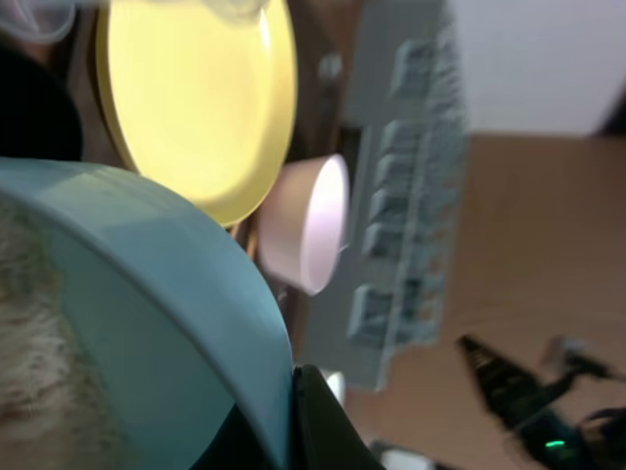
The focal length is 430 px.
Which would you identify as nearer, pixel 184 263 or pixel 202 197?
pixel 184 263

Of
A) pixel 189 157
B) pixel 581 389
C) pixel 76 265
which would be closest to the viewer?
pixel 76 265

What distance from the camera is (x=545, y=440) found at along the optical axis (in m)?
0.477

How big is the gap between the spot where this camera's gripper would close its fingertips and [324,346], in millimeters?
400

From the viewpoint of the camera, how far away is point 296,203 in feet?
1.076

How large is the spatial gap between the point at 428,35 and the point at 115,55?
1.317ft

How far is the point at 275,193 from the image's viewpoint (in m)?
0.341

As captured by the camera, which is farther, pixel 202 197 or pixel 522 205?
pixel 522 205

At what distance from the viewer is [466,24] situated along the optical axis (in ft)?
2.271

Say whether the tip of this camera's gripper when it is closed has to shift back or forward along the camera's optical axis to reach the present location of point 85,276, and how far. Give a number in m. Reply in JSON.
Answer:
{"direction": "forward", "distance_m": 0.020}

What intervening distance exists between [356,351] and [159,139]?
0.327m

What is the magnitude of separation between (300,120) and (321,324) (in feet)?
0.747

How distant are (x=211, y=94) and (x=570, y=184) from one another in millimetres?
993

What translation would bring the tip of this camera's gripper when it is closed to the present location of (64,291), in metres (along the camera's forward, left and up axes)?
(0.021, 0.063, 0.018)

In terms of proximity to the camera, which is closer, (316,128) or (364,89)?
(316,128)

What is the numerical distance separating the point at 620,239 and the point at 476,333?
36.8cm

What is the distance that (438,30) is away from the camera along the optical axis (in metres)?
0.492

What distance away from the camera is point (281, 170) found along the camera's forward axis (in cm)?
35.9

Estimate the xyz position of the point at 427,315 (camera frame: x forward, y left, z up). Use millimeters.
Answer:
(887, -232, -164)

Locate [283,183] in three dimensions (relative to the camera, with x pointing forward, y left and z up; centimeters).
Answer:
(34.4, 2.4, 4.2)

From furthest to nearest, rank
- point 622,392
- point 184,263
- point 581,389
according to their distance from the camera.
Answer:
point 622,392 > point 581,389 > point 184,263

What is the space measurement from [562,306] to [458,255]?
0.810ft

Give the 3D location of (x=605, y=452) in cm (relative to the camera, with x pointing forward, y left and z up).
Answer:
(46.2, -30.5, -22.7)

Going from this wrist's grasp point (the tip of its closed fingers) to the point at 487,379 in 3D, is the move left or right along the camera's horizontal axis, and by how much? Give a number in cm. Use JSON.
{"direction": "right", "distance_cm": 19.9}

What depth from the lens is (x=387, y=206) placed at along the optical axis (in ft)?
1.589

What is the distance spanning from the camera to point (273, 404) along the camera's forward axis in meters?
0.072

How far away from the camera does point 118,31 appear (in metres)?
0.198
